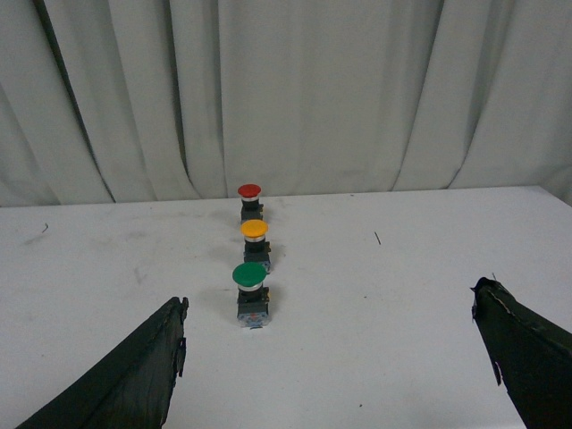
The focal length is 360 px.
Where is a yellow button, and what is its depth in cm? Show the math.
Pixel: (253, 228)
Edge pixels: (240, 228), (267, 228)
Size in pixels = 267 - 240 = 27 px
Actual size ≈ 3.6 cm
Distance = focal length * actual size / size in pixels = 360 * 3.6 / 27 = 48.0 cm
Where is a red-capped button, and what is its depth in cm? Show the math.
Pixel: (248, 191)
Edge pixels: (238, 191), (260, 191)
Size in pixels = 260 - 238 = 22 px
Actual size ≈ 3.6 cm
Distance = focal length * actual size / size in pixels = 360 * 3.6 / 22 = 58.9 cm
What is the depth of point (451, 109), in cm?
61.7
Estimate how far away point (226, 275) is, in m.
0.51
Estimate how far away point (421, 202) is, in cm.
68.4
